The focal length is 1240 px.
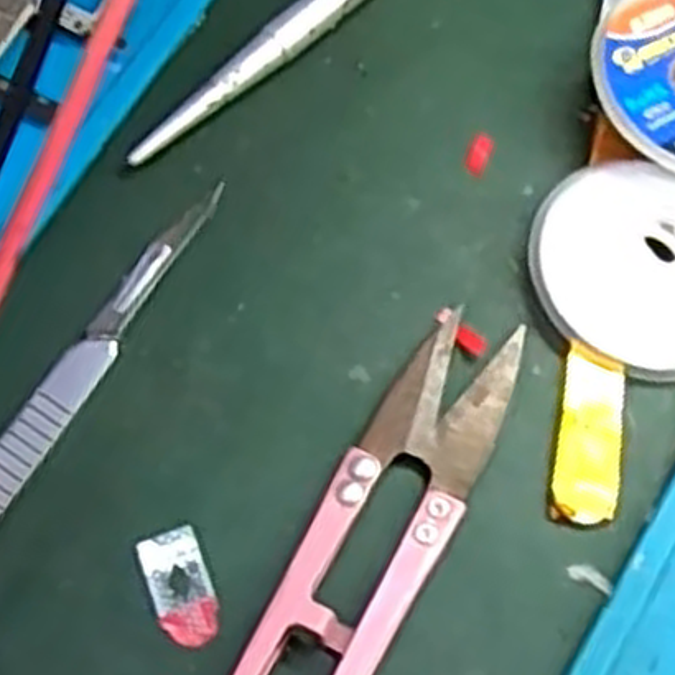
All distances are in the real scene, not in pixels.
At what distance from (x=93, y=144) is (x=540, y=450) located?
108 millimetres

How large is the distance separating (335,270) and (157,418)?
45 millimetres

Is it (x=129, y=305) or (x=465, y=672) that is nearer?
(x=465, y=672)

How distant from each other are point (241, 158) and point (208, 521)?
0.075 m

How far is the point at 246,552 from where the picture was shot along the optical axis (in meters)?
0.223

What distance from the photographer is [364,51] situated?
26.1 cm

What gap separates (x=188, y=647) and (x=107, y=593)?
0.017m

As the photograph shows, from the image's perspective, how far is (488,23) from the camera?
0.864ft

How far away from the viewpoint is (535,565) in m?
0.222

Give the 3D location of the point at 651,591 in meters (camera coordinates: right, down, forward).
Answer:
(0.054, 0.044, 0.217)

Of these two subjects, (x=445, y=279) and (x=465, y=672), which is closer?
(x=465, y=672)

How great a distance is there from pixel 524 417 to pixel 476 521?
0.022 metres

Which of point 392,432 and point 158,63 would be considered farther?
point 158,63

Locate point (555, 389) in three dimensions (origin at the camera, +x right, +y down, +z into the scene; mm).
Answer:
(41, 10, 233)

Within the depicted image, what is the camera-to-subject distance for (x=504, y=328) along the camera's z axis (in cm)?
23.9

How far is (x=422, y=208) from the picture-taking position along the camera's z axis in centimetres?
24.8

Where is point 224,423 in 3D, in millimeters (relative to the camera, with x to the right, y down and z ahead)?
(-21, 16, 232)

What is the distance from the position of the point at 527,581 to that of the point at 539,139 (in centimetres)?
9.0

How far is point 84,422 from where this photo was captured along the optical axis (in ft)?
0.759

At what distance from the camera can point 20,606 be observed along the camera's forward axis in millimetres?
219

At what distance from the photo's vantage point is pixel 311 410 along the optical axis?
0.232m
